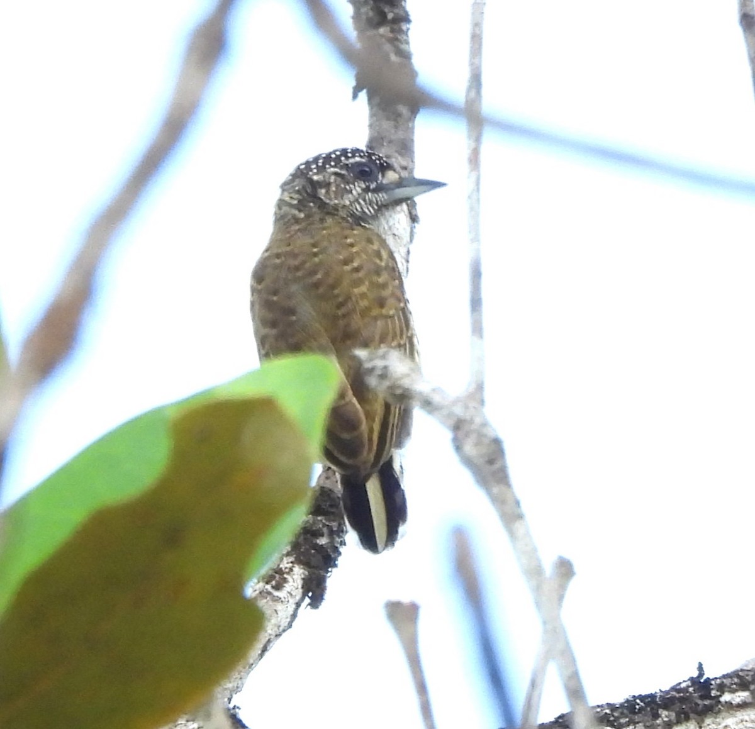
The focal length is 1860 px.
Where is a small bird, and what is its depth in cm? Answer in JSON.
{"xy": [342, 316], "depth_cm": 39.3}
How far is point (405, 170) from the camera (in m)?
0.435
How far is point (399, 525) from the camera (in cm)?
36.8
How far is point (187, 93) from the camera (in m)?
0.189
